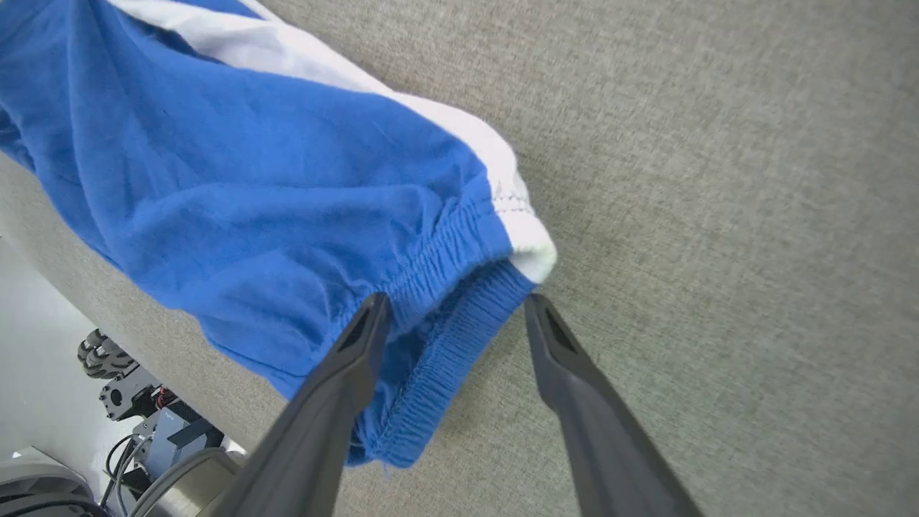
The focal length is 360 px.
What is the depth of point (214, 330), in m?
0.153
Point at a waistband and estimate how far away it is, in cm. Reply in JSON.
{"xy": [438, 252], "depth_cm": 11.2}
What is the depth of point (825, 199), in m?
0.111
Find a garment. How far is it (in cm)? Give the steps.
Pixel: (252, 180)
Opposite edges: (153, 297), (351, 62)
Span in pixels = √((351 − 153)² + (297 − 62)²) = 307 px
Actual span ≈ 13.3 cm
Distance = focal length × actual span / span in pixels = 360 × 13.3 / 307 = 15.6 cm
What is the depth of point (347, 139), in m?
0.132
